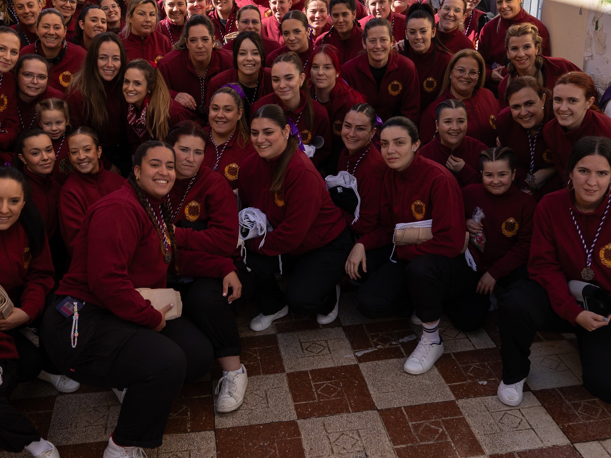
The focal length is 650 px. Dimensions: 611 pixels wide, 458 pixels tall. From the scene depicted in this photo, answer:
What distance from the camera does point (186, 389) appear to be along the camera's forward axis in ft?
12.6

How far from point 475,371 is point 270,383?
1.20 metres

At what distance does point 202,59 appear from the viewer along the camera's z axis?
17.4 feet

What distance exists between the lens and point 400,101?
5.53 meters

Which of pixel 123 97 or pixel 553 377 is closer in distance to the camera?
pixel 553 377

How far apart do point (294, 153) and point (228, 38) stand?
2253mm

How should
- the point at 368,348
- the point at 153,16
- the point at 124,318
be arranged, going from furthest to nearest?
1. the point at 153,16
2. the point at 368,348
3. the point at 124,318

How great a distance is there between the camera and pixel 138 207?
341cm

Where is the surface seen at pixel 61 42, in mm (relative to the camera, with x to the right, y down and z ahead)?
(-1941, -1486, 5020)

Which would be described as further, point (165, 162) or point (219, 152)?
point (219, 152)

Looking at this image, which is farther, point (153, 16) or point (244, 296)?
point (153, 16)

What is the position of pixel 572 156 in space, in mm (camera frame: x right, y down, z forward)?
(1458, -407, 3647)

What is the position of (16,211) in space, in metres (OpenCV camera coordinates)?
(-1.53, -0.09, 3.40)

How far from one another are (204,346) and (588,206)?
2232 millimetres

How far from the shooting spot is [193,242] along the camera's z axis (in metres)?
3.81

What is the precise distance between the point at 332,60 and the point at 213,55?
1.08 meters

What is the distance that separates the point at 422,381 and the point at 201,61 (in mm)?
3103

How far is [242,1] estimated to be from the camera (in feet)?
23.6

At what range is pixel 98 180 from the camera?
387cm

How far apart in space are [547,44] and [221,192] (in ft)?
11.6

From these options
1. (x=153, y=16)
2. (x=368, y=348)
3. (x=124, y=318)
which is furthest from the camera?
(x=153, y=16)

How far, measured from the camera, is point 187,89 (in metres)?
5.46

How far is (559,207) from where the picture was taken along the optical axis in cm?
375
